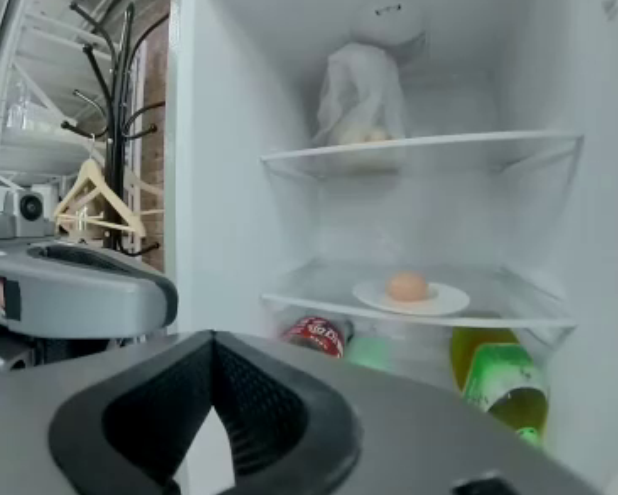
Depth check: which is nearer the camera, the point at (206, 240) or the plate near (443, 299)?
The point at (206, 240).
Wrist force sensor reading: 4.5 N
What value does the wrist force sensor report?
4.5 N
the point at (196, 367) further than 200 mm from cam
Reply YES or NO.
NO.
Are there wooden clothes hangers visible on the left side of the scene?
Yes, wooden clothes hangers are visible on the left.
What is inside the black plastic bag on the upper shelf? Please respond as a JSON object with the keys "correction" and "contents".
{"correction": "The bag is not black; it is a translucent whitish plastic bag.", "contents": "pale, rounded items that cannot be identified with certainty"}
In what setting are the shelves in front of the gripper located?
Inside an open refrigerator
